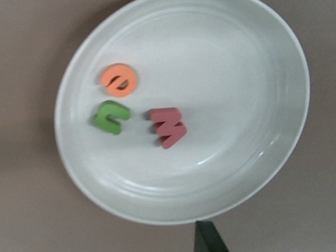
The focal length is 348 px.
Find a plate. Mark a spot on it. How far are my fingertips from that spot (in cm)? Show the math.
Where the fingertips would meet: pixel (95, 228), depth: about 16.4 cm
Plate: pixel (278, 155), depth: about 29.2 cm
Ahead = object depth - fingertip depth = 29.2 - 16.4 = 12.8 cm
Right of the fingertips: about 14.6 cm
Down from the fingertips: about -1.4 cm
Straight-line distance = sqrt(ahead^2 + right^2 + down^2) = sqrt(12.8^2 + 14.6^2 + (-1.4)^2) = 19.5 cm
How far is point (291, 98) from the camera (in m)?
0.275
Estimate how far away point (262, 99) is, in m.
0.283
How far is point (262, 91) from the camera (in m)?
0.280
